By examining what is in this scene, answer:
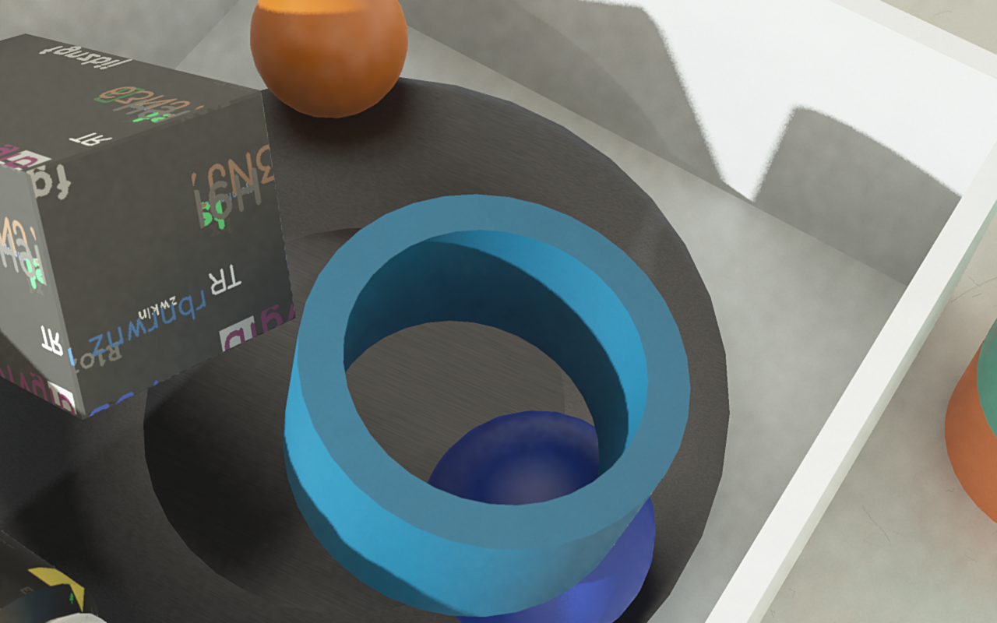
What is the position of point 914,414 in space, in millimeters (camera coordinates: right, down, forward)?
(140, 35, 497)

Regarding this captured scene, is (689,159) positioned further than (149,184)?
Yes

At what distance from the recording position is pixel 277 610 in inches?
18.12

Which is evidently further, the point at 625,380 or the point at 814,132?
the point at 814,132

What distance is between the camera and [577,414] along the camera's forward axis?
490 mm

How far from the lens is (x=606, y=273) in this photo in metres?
0.38

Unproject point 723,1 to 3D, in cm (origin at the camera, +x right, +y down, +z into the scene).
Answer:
(7.0, -9.6, 45.7)

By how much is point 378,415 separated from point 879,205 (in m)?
0.18

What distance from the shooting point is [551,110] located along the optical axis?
0.56m

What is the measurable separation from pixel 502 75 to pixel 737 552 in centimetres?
20.5

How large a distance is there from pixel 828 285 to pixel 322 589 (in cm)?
20.4

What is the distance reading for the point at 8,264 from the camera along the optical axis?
0.37 m

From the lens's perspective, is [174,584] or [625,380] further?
[174,584]

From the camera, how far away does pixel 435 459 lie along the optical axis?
1.589ft

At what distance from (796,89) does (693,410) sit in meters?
0.11

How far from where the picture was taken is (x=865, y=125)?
0.46 metres

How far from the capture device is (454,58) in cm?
56.7
